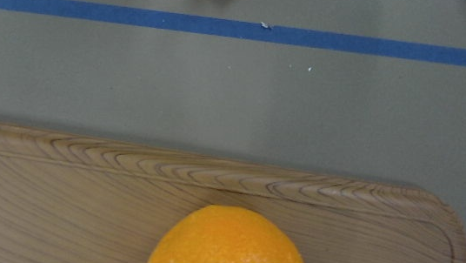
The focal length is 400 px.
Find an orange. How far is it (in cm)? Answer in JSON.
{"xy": [223, 249], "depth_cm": 16.1}
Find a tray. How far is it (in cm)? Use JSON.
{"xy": [29, 210], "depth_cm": 20.6}
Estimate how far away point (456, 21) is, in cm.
23.7
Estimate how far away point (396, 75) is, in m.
0.234
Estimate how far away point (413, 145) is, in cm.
23.2
